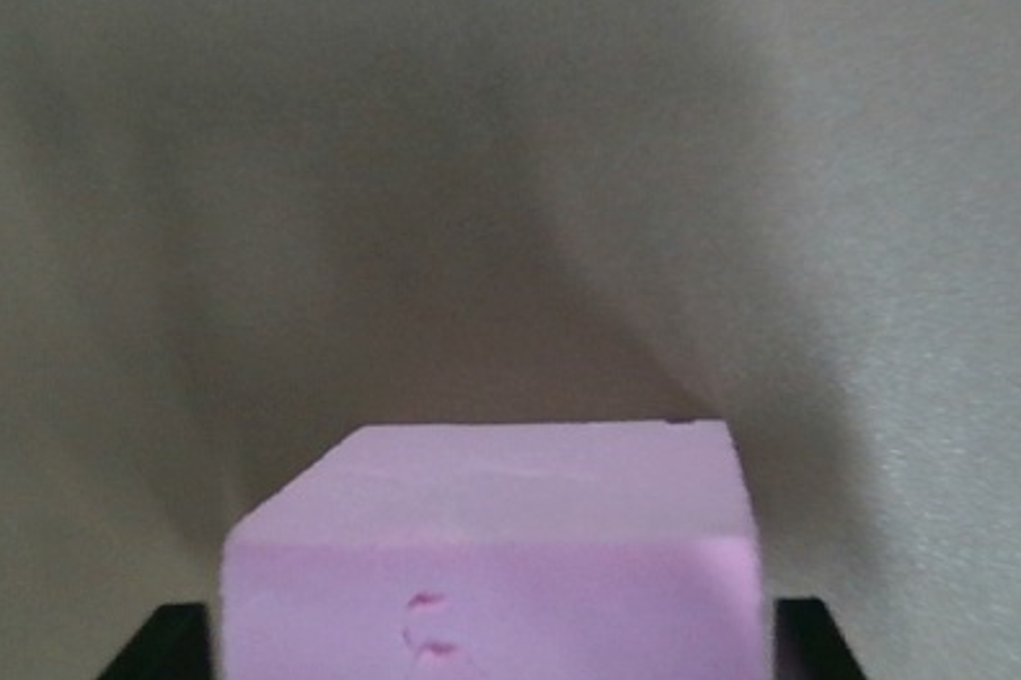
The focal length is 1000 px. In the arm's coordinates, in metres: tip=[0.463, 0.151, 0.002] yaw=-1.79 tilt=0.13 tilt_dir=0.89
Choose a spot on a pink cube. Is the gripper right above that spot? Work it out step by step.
Pink cube: pixel (497, 655)
Spot straight below the gripper: (495, 621)
Offset right in the picture: about 0.010 m
Offset up in the picture: about 0.018 m, ignoring height (the point only appears below the landing spot because of the viewpoint)
Picture right, in the arm's axes = (cos(yaw), sin(yaw)) = (cos(-1.79), sin(-1.79)) = (-0.217, -0.976)
Picture up, in the arm's axes = (-sin(yaw), cos(yaw)) = (0.976, -0.217)
Move = offset right * picture right + offset up * picture up = 0.010 * (-0.217, -0.976) + 0.018 * (0.976, -0.217) = (0.015, -0.014) m
New position = tip + move = (0.463, 0.151) + (0.015, -0.014) = (0.478, 0.137) m
Distance to move = sqrt(0.015^2 + (-0.014)^2) = 0.021 m
Lined up (within 0.02 m)? 0.021 >= 0.02, so no
